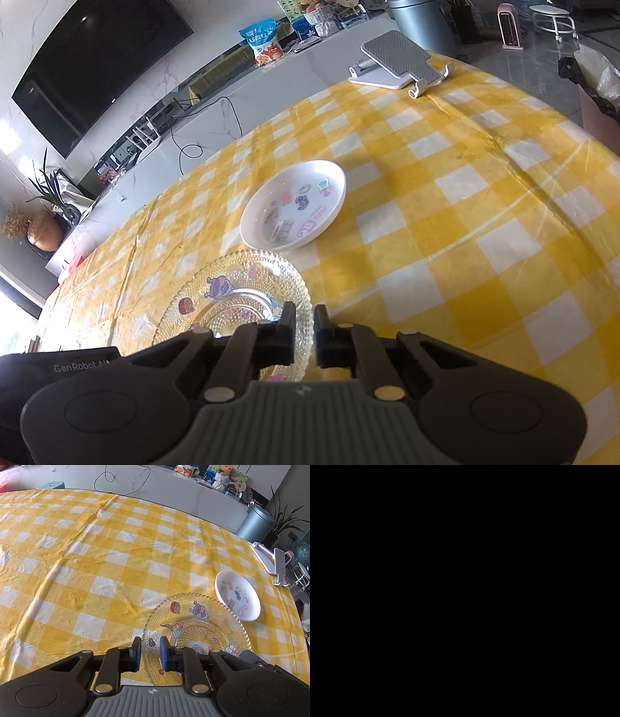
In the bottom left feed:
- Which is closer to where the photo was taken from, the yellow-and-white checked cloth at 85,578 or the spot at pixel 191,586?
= yellow-and-white checked cloth at 85,578
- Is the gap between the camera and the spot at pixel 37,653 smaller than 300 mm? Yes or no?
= yes
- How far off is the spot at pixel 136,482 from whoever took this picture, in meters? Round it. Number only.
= 1.12
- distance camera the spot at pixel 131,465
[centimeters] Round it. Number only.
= 100
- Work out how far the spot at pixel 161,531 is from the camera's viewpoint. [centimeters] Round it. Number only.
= 30
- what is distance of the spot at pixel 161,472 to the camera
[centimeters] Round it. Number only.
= 103
